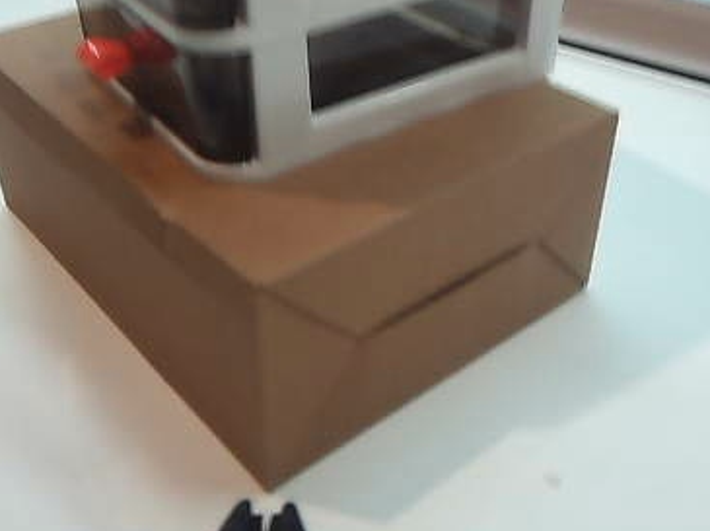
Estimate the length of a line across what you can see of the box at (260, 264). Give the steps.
Real size: about 23.8 cm
Edge pixels: (35, 233), (553, 306)
Size in pixels = sqrt((553 - 35)^2 + (306 - 233)^2) = 523 px
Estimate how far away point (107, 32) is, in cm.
33.4
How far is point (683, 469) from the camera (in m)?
0.308
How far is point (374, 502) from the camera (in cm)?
29.7
